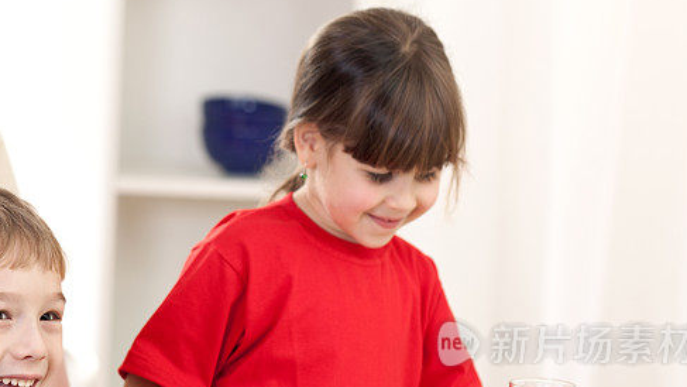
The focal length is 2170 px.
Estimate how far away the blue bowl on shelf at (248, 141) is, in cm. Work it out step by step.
Edges: (201, 118), (286, 118)
True size ≈ 16.2 cm
Apparent size = 286 - 201 = 85 px
Distance from the camera = focal length · true size / apparent size = 2170 · 16.2 / 85 = 413.6 cm
